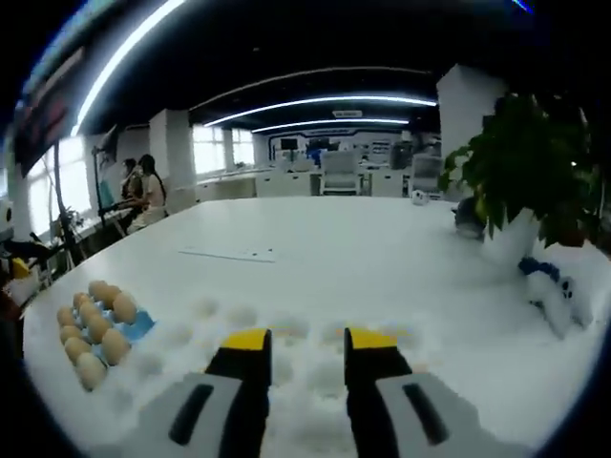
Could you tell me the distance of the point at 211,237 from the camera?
49.7 centimetres

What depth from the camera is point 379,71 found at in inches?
103.12

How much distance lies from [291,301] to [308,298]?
23mm

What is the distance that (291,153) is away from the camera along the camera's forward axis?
544.4 centimetres

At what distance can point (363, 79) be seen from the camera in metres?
3.092

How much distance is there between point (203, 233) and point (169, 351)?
17.85 inches

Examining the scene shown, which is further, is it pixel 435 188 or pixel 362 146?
pixel 362 146

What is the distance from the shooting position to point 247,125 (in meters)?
5.479

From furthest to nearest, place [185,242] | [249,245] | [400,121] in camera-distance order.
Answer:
[400,121] > [185,242] > [249,245]

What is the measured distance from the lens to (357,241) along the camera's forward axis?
41.6cm

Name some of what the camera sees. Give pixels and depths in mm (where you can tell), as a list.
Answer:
- potted plant (520, 181)
- egg tray (315, 372): 126 mm
- eggs (95, 324)

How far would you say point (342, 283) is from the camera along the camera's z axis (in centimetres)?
28.2

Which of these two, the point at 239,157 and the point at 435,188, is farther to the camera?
the point at 239,157

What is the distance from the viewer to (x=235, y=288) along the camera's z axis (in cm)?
28.2

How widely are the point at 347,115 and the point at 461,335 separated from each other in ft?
20.746

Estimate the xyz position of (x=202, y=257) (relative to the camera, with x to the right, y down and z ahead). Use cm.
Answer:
(-22.6, 4.5, 38.7)

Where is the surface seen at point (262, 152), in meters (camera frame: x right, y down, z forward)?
(-1.491, -2.724, 5.969)

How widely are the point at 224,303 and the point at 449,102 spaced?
12.100ft
